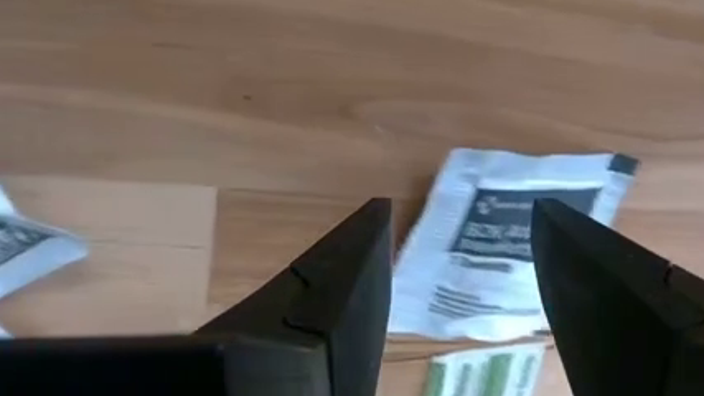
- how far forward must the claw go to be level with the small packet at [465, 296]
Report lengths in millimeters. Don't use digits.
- Twelve millimetres
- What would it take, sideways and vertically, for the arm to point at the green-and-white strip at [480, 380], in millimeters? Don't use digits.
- Right six millimetres and down sixty-four millimetres
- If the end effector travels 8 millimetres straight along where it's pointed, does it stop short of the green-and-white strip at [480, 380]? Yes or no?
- Yes
